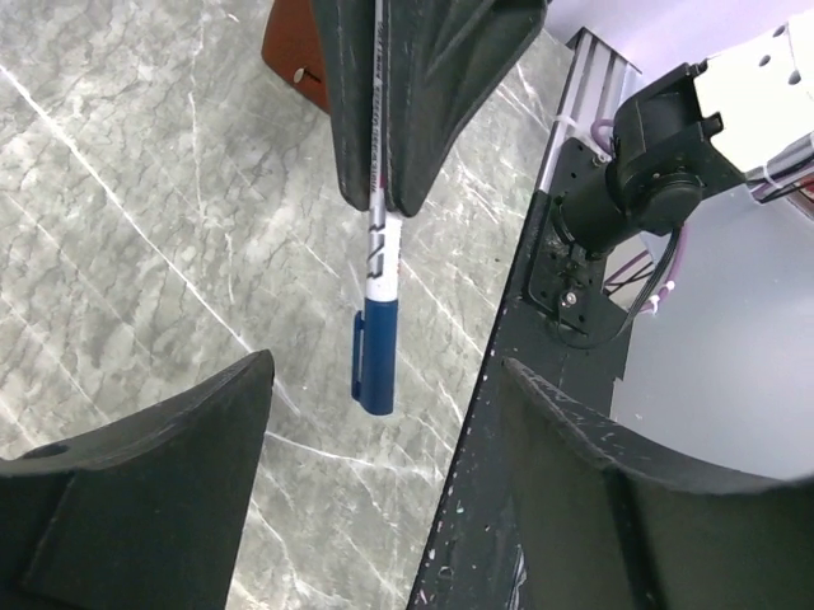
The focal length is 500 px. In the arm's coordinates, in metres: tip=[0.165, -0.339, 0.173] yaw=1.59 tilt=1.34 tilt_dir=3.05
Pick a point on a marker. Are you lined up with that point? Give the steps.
Marker: pixel (377, 324)
Spot straight below the gripper: (370, 378)
Offset right in the image ~ -0.003 m
Offset up in the image ~ 0.014 m
Image right, in the arm's axes = (cos(yaw), sin(yaw)) = (cos(1.59), sin(1.59)) = (-0.019, 1.000)
Image up, in the arm's axes = (-sin(yaw), cos(yaw)) = (-1.000, -0.019)
Move = offset right * image right + offset up * image up = -0.003 * (-0.019, 1.000) + 0.014 * (-1.000, -0.019) = (-0.014, -0.003) m
New position = tip + move = (0.165, -0.339) + (-0.014, -0.003) = (0.151, -0.342) m
Distance to move = sqrt((-0.014)**2 + (-0.003)**2) = 0.014 m
Lined up (within 0.02 m)? 0.014 < 0.02, so yes
